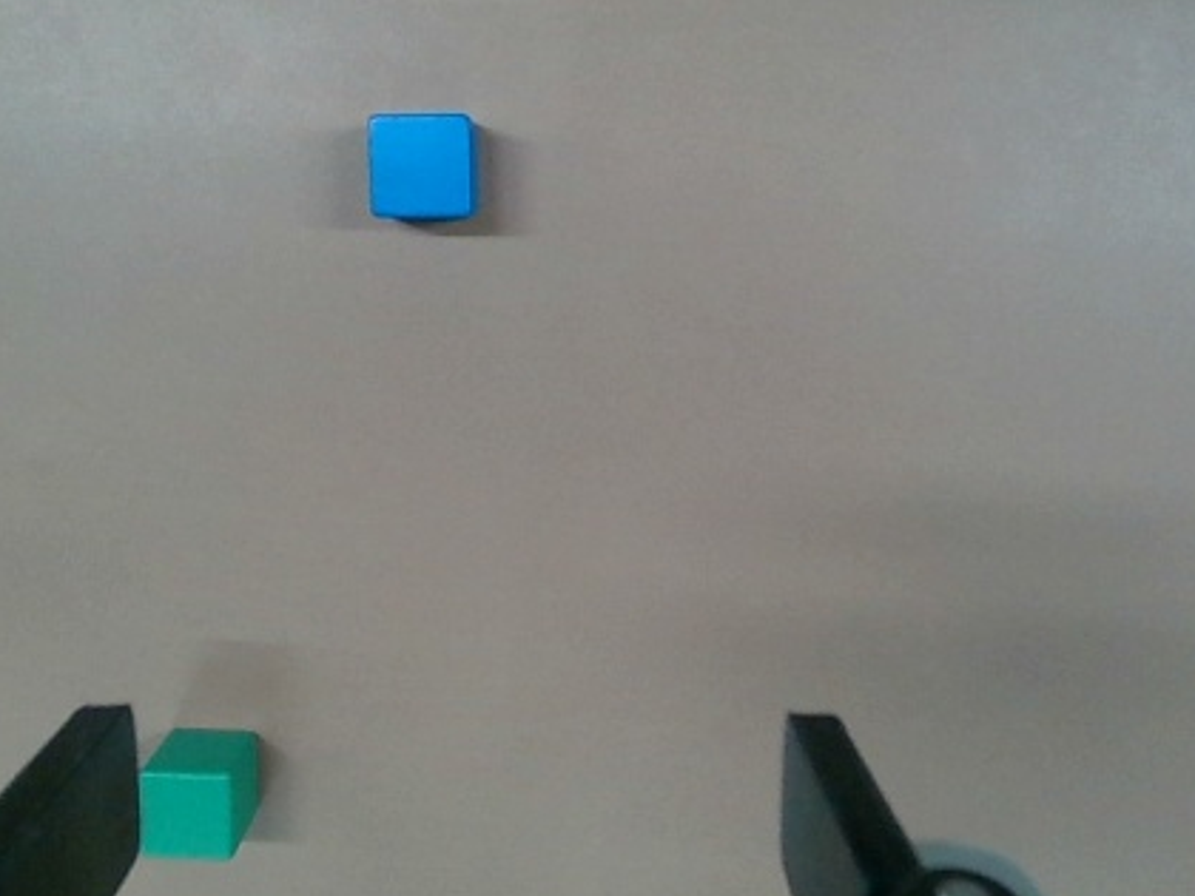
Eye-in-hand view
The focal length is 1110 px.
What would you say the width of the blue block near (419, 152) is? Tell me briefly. Maybe 5 cm.
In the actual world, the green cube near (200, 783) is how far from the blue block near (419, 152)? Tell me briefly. Roughly 34 cm in a straight line.
